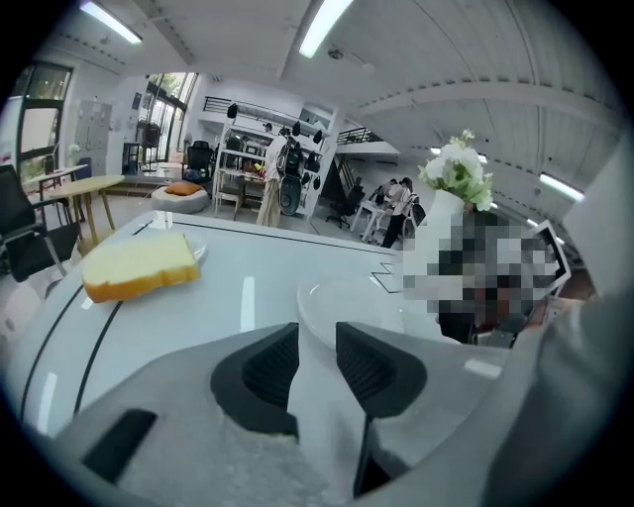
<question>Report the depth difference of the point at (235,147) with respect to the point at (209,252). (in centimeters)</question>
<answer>198.7cm</answer>
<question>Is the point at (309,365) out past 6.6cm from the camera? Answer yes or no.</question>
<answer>Yes</answer>
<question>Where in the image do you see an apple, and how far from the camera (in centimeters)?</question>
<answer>I can't find the apple in this picture.</answer>
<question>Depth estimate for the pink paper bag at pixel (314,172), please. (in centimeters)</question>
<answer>I can't find the pink paper bag in this picture.</answer>
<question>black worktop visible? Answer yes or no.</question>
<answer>No</answer>
